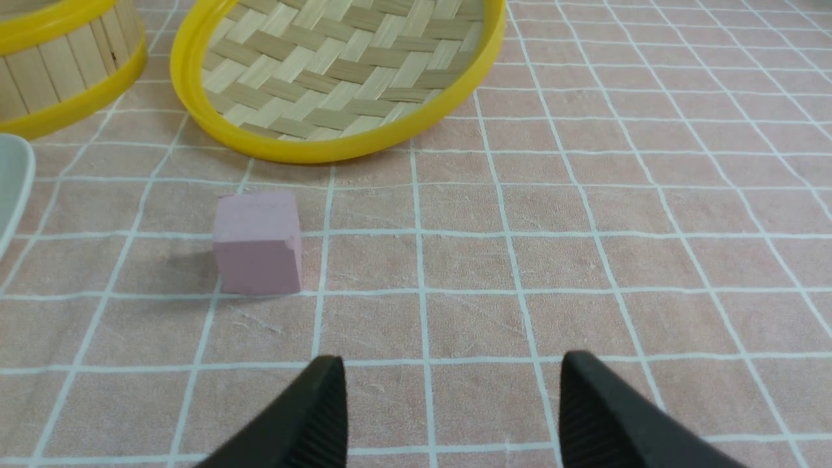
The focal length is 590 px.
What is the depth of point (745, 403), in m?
0.25
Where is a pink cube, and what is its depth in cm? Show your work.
Location: (255, 223)
Opposite edges: (254, 193), (260, 295)
Span in pixels = √((260 − 254)² + (295 − 193)²) = 102 px
Real span ≈ 4.8 cm
Distance from the camera = focal length × real span ÷ span in pixels = 590 × 4.8 ÷ 102 = 27.8 cm
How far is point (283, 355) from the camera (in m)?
0.25
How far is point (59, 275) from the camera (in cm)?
28.0
